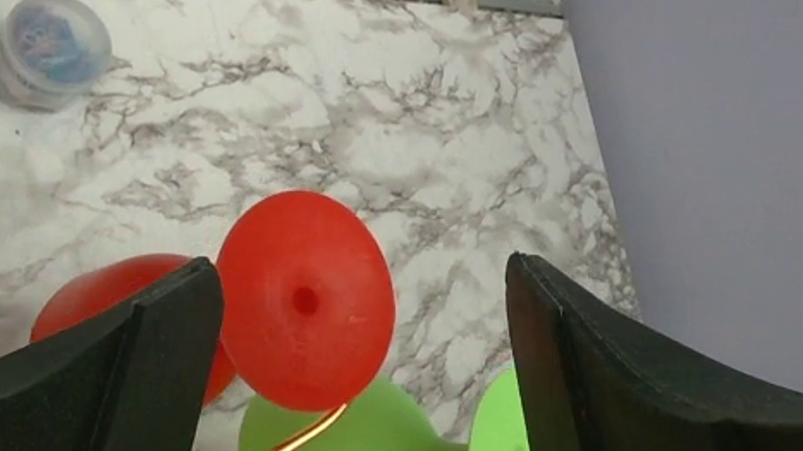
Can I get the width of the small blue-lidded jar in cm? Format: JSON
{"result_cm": 7.6}

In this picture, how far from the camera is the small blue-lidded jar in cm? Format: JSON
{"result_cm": 38.5}

